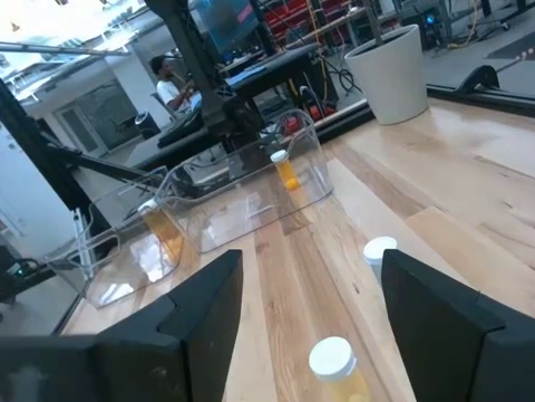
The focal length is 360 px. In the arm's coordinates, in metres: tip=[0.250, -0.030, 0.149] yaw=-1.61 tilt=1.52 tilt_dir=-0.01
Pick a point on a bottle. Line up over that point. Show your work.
Bottle: pixel (332, 357)
Going straight down, the gripper lands: below the image
Error right in the image ≈ -0.027 m
Error up in the image ≈ 0.070 m
Image right, in the arm's axes = (cos(yaw), sin(yaw)) = (cos(-1.61), sin(-1.61)) = (-0.039, -0.999)
Image up, in the arm's axes = (-sin(yaw), cos(yaw)) = (0.999, -0.039)
Move = error right · image right + error up · image up = -0.027 · (-0.039, -0.999) + 0.070 · (0.999, -0.039) = (0.071, 0.024) m
Target = tip + move = (0.250, -0.030) + (0.071, 0.024) = (0.321, -0.006) m
Length of the move = √(0.071² + 0.024²) = 0.075 m
Lined up already (within 0.02 m)? 0.075 ≥ 0.02, so no
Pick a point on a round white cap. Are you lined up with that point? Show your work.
Round white cap: pixel (372, 255)
Going straight down, the gripper lands: below the image
Error right in the image ≈ 0.020 m
Error up in the image ≈ 0.151 m
Image right, in the arm's axes = (cos(yaw), sin(yaw)) = (cos(-1.61), sin(-1.61)) = (-0.039, -0.999)
Image up, in the arm's axes = (-sin(yaw), cos(yaw)) = (0.999, -0.039)
Move = error right · image right + error up · image up = 0.020 · (-0.039, -0.999) + 0.151 · (0.999, -0.039) = (0.150, -0.026) m
Target = tip + move = (0.250, -0.030) + (0.150, -0.026) = (0.400, -0.056) m
Length of the move = √(0.150² + (-0.026)²) = 0.152 m
Lined up (within 0.02 m)? 0.152 ≥ 0.02, so no
